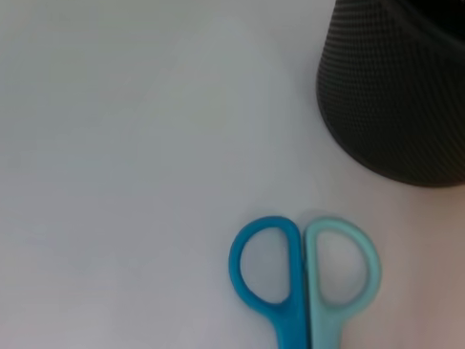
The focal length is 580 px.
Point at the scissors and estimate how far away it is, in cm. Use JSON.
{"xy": [305, 310], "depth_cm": 20.6}
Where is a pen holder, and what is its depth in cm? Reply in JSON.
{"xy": [391, 78], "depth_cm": 15.9}
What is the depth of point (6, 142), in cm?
24.9
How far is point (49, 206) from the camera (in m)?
0.237
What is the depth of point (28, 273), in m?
0.228
